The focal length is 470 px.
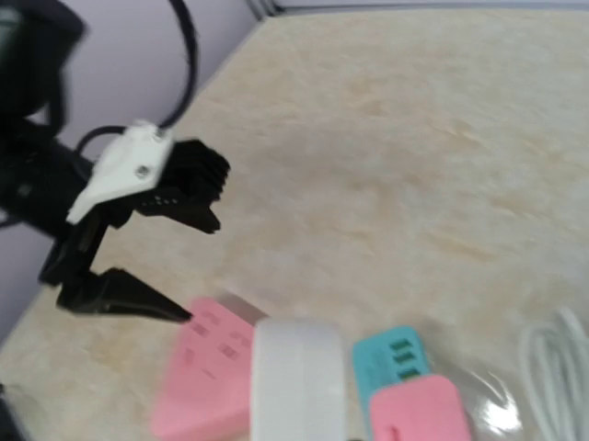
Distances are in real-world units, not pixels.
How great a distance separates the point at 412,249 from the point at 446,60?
24.7 centimetres

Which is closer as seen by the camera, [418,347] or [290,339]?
[290,339]

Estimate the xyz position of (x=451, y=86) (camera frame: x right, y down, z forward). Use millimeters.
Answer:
(170, -141, 470)

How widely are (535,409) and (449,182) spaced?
8.15 inches

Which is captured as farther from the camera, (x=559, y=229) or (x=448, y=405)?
(x=559, y=229)

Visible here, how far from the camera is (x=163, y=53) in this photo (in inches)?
28.12

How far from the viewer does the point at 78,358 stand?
0.495 metres

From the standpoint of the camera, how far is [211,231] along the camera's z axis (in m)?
0.368

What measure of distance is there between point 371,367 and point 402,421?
5.2cm

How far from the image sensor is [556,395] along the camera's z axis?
0.265 meters

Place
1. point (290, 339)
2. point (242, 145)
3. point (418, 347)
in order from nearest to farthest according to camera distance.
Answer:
point (290, 339)
point (418, 347)
point (242, 145)

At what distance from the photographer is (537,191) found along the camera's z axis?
1.163ft

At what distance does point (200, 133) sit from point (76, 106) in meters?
0.190

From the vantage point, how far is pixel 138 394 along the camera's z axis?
42.5 cm

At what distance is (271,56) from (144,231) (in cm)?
32.4

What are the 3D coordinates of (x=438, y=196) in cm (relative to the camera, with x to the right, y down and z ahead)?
(13.0, -2.2, 39.9)

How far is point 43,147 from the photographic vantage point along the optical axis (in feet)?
0.854

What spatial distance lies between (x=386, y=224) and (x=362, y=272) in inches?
1.96

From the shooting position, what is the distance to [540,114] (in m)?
0.396

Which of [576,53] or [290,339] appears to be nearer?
[290,339]

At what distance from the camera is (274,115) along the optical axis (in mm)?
589

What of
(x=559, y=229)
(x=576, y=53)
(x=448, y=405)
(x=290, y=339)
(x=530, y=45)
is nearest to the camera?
(x=290, y=339)

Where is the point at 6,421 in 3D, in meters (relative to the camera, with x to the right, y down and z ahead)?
(-0.331, 0.234, 0.474)
